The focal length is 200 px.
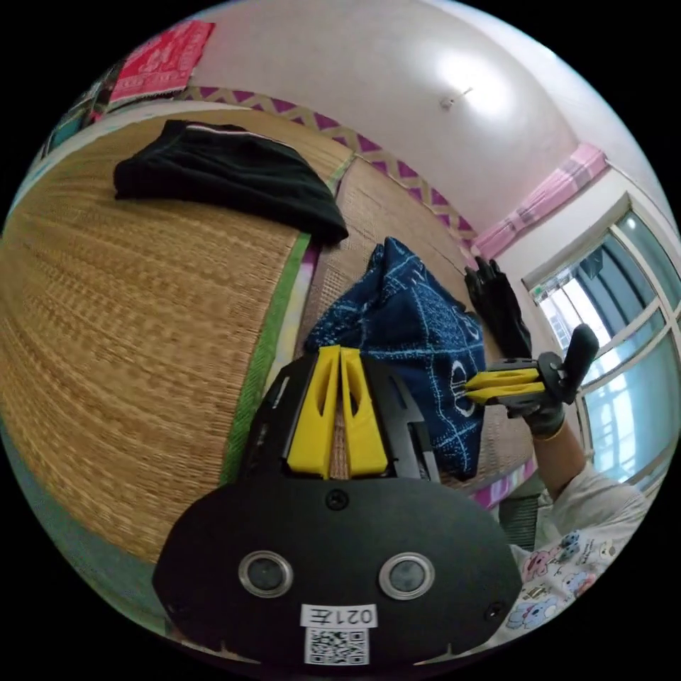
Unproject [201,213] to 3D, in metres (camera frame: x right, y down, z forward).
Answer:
(-0.149, -0.139, 0.149)

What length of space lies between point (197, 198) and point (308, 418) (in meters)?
0.252

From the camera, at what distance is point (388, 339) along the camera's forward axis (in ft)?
0.606

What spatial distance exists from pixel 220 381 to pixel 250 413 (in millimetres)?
27

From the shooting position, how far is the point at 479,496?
0.729ft

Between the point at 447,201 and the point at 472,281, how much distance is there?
123.2 cm

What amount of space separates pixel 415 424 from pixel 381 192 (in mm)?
842

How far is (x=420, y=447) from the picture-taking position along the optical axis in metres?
0.066

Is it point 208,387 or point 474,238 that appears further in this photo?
point 474,238

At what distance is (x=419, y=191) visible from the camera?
1210 millimetres

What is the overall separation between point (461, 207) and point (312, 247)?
5.763 ft

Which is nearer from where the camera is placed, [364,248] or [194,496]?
[194,496]

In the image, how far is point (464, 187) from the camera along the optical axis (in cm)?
109.3

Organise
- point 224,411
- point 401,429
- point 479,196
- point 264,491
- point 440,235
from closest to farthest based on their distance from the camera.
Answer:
1. point 264,491
2. point 401,429
3. point 224,411
4. point 440,235
5. point 479,196

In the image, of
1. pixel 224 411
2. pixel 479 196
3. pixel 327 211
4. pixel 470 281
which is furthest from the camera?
pixel 479 196

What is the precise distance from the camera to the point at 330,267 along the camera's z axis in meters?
0.236

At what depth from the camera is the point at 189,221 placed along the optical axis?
0.139 metres

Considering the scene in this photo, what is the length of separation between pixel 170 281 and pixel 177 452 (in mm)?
120

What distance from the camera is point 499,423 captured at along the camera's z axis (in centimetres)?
34.1

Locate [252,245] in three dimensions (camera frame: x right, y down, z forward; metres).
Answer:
(-0.091, -0.100, 0.172)

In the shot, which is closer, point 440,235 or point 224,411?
point 224,411

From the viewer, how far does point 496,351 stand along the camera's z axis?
0.505 metres

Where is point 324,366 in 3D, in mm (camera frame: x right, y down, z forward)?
(-10, 10, 106)
